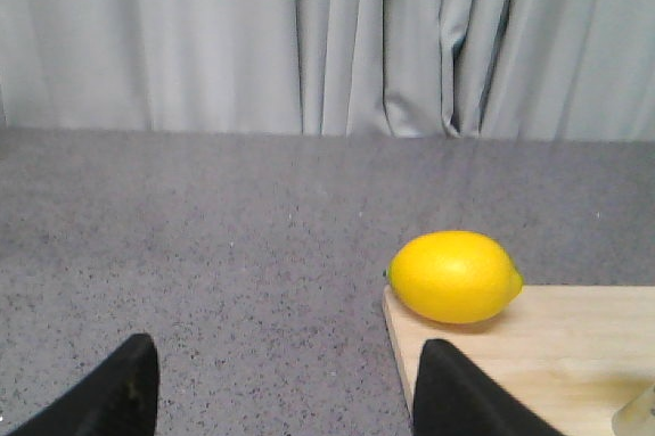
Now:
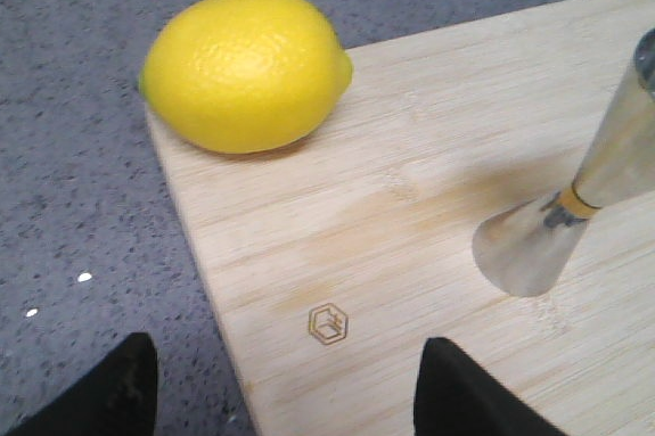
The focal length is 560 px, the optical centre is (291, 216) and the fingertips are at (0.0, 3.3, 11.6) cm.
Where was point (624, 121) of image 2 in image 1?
out of view
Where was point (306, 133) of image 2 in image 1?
[487, 318]
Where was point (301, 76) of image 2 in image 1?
[486, 275]
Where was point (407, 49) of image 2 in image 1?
[571, 292]
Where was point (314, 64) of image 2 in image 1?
[495, 270]
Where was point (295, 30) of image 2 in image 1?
[485, 250]
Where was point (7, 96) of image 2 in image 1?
[304, 275]
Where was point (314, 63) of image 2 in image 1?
[495, 269]
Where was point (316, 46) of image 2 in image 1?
[496, 260]
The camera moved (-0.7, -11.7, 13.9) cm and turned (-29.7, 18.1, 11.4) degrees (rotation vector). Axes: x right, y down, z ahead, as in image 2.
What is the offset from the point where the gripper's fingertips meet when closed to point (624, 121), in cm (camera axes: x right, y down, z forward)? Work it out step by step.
Same point in image 1: out of view, so can't triangulate
Depth by eye ~ 17.0 cm
Right of the camera = (x - centre x) * depth / focal length = (624 - 291) * 17.0 / 560 = 10.1 cm
Down from the camera = (y - centre y) * depth / focal length = (121 - 216) * 17.0 / 560 = -2.9 cm
Offset = (right, down, depth) - fingertips = (10.1, -2.9, 17.0) - (0.0, 3.3, 11.6) = (10.1, -6.2, 5.4) cm
If I closed now, would that point be between the fingertips? no
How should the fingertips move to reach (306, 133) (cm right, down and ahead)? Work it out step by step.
Same point in image 1: (487, 318)
Lens distortion: small
Without the rotation = (487, 318) rotated by (29.7, -18.1, -11.4) degrees = (292, -3)
Shift in y = -3 - 133 = -136 px
Pixels from centre = -3 - 216 = -219 px
Depth = (focal length * move down - pixels from centre * move ahead) / shift = (560 * (-11.7) - (-219) * 13.9) / (-136) = (-6552 - (-3044.1)) / (-136) = -3507.9 / (-136) = 25.8 cm
Right of the camera = (x - centre x) * depth / focal length = (306 - 291) * 25.8 / 560 = 0.7 cm
Down from the camera = (y - centre y) * depth / focal length = (133 - 216) * 25.8 / 560 = -3.8 cm
Offset = (right, down, depth) - fingertips = (0.7, -3.8, 25.8) - (0.0, 3.3, 11.6) = (0.7, -7.1, 14.2) cm
If I closed now, would that point be between the fingertips? no
